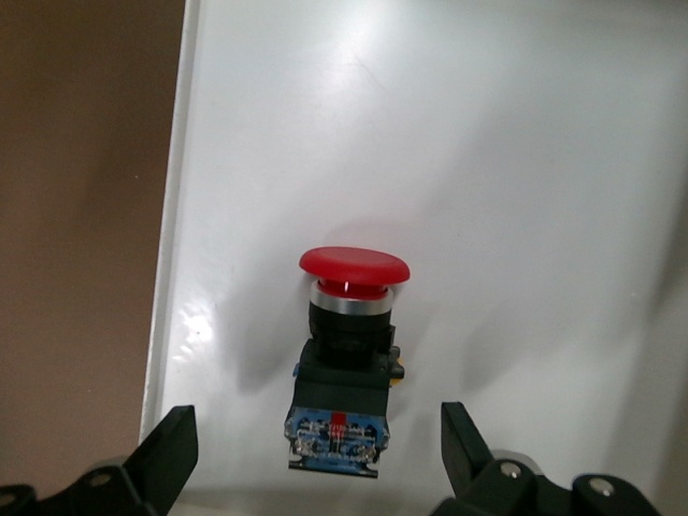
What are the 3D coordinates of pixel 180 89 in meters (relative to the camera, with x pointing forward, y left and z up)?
(0.154, 0.062, 0.063)

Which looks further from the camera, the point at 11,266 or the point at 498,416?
the point at 11,266

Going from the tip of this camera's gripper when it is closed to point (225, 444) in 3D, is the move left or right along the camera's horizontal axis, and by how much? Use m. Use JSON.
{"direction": "left", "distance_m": 0.042}

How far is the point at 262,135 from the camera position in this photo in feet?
0.530

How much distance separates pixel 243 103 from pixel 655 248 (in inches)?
6.78

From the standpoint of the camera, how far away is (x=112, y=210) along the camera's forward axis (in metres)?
0.318

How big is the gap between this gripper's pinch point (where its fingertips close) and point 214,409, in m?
0.048

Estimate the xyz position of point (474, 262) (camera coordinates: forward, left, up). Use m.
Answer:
(0.168, -0.052, -0.001)

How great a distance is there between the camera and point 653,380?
173 mm

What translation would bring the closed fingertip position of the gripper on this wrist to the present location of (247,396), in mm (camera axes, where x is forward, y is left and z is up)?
(13, 31, 2)

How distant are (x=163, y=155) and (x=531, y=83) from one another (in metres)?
0.257

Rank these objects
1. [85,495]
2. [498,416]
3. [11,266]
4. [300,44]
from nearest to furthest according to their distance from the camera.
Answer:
[85,495] < [300,44] < [498,416] < [11,266]

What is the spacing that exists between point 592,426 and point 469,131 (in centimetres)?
13.5

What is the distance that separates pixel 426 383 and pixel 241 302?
0.084 metres

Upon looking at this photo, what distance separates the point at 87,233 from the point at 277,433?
0.243 metres

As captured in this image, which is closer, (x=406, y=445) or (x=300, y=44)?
(x=300, y=44)

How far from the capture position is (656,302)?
168mm

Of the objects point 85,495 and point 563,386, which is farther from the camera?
point 563,386

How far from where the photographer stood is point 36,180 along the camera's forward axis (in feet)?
1.033

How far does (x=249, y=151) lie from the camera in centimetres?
16.2

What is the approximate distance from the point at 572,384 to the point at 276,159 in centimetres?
15.3

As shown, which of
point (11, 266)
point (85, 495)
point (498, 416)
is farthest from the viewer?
point (11, 266)

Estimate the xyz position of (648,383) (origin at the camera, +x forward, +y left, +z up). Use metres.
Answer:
(0.173, -0.127, -0.052)

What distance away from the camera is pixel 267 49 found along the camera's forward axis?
157mm

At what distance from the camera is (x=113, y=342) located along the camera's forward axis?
33.7cm

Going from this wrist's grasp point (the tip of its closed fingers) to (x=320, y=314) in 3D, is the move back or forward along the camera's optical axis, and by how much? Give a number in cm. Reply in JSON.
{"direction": "back", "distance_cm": 1.9}

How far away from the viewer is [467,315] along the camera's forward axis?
171 millimetres
